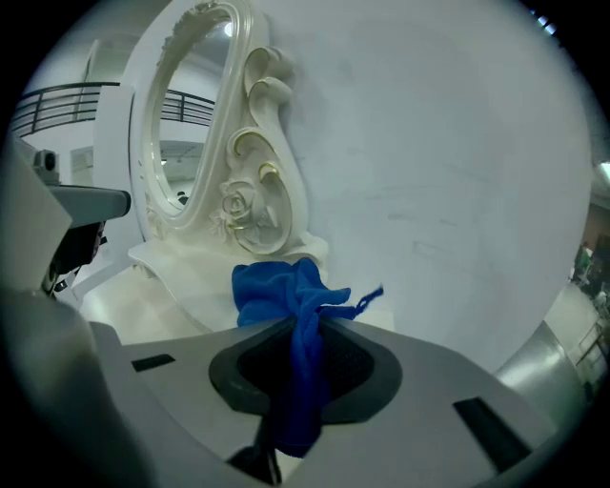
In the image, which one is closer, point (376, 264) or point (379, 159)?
point (379, 159)

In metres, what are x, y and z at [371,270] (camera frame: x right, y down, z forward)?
(0.091, 0.037, 0.196)

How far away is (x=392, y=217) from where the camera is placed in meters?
0.175

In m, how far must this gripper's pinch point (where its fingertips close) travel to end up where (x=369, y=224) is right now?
0.143

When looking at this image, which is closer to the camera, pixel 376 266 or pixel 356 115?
pixel 356 115

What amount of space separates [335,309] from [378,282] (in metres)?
0.127

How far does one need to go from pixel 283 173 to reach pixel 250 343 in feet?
0.571

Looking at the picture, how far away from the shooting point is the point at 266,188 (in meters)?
0.185

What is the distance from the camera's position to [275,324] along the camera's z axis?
0.087 metres

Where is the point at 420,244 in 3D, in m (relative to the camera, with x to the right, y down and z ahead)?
(0.158, 0.000, 0.173)

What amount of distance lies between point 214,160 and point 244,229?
0.389 feet

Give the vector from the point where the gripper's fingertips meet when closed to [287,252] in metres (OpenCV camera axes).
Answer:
(-0.023, -0.042, 0.094)

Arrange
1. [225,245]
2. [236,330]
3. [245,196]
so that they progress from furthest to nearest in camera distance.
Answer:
[225,245]
[245,196]
[236,330]

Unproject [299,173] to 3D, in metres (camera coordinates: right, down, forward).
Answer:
(-0.011, -0.089, 0.170)

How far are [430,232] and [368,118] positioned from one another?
0.169 m

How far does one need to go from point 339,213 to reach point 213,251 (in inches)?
10.78

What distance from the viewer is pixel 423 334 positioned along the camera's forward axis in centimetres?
21.3

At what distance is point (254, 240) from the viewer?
22.8 centimetres

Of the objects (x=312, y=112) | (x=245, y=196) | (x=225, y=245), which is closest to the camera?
(x=312, y=112)

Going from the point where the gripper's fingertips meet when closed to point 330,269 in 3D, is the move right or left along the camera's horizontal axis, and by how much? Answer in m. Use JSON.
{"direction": "right", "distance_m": 0.037}

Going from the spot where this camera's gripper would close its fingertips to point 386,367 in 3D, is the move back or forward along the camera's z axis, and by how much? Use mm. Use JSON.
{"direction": "back", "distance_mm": 65}

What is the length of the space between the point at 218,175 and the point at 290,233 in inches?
6.01

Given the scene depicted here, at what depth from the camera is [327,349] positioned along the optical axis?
3.46 inches

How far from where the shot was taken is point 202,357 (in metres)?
0.043

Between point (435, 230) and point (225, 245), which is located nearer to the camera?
point (435, 230)

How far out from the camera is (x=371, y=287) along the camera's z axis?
203 millimetres

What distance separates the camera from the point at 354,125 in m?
0.143
